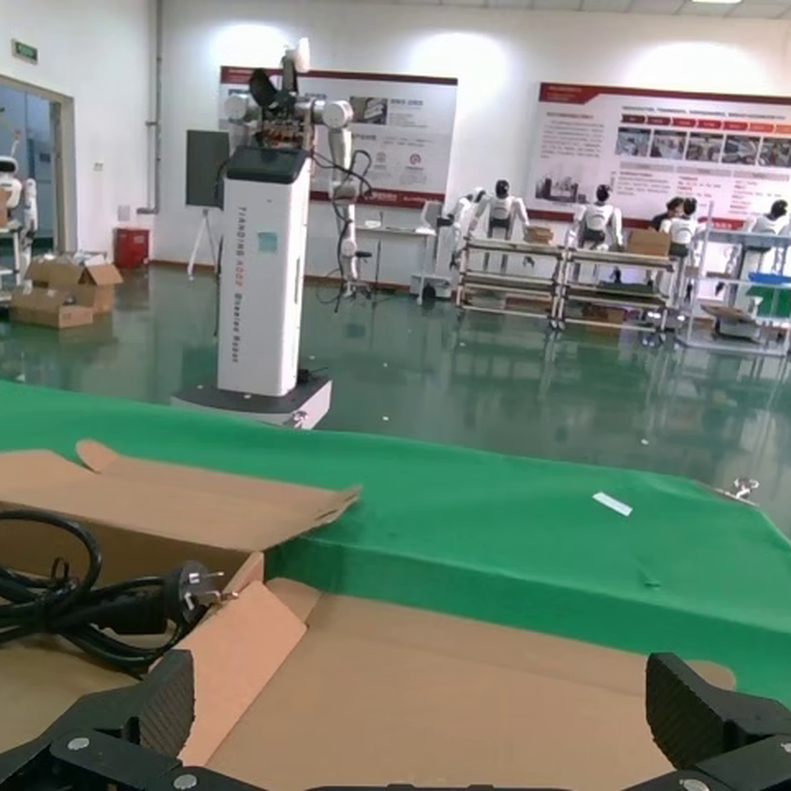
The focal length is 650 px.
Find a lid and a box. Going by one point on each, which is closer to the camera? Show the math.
Lid: at (190, 503), depth ~ 55.7 cm
Box: at (643, 243), depth ~ 560.1 cm
Depths: 55.7 < 560.1
Answer: lid
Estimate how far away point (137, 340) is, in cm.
446.6
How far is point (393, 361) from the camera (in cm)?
437.0
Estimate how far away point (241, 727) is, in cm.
33.2
